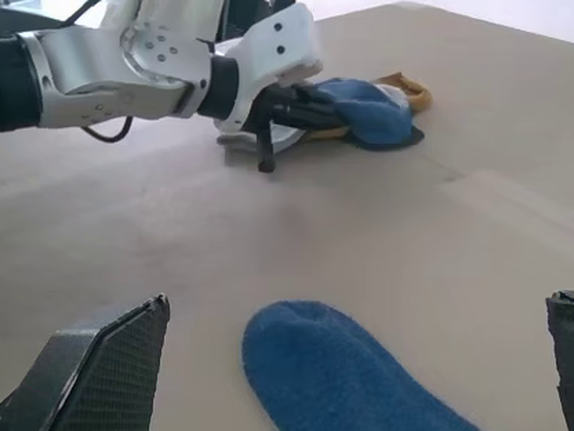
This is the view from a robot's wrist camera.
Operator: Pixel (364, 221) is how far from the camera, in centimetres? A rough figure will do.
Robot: 40
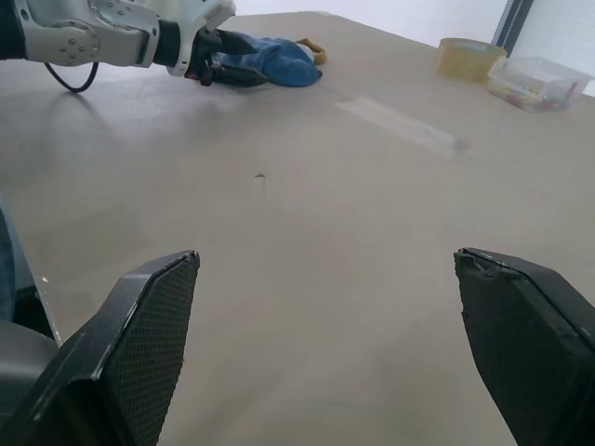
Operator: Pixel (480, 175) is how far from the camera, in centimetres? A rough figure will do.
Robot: 36
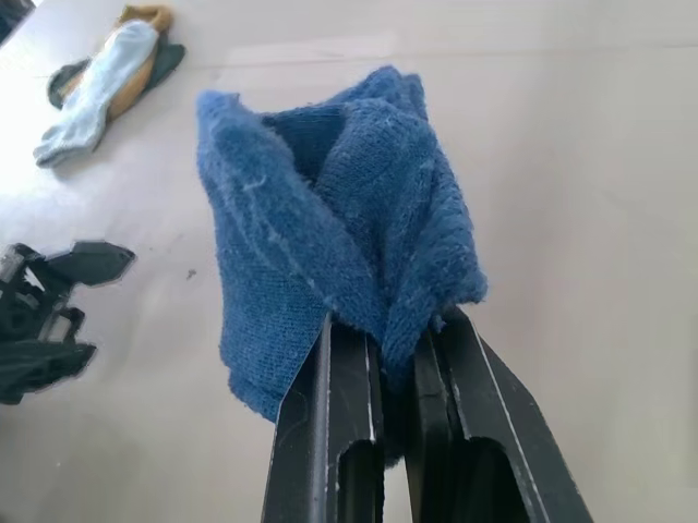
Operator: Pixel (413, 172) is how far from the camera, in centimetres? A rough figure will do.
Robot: 9
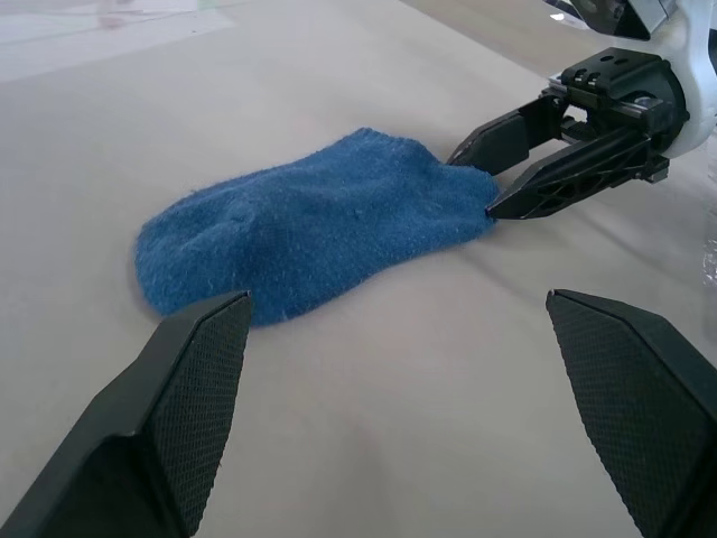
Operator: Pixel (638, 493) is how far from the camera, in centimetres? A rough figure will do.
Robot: 7
